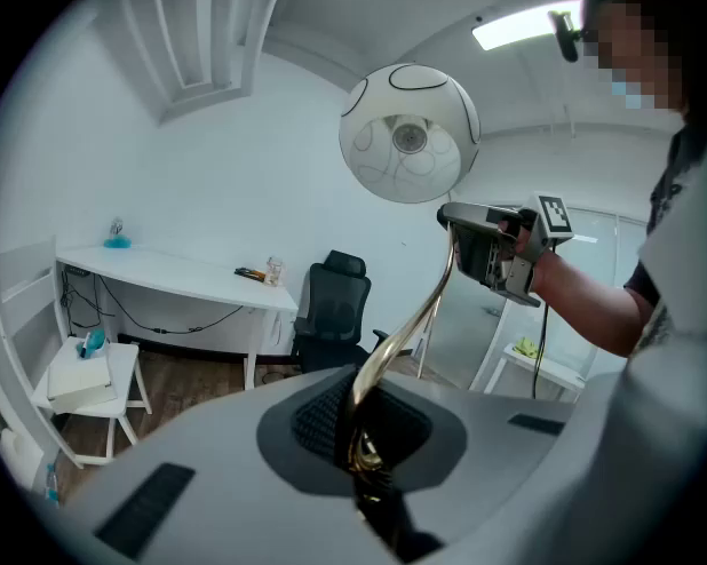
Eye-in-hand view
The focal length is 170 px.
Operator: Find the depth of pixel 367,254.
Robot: It's 1.586 meters away.
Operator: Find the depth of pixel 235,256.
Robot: It's 1.041 meters away.
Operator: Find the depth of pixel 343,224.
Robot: It's 1.394 meters away.
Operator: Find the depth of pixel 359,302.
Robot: It's 1.430 meters away.
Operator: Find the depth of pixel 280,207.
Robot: It's 1.119 meters away.
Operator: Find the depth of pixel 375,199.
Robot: It's 1.489 meters away.
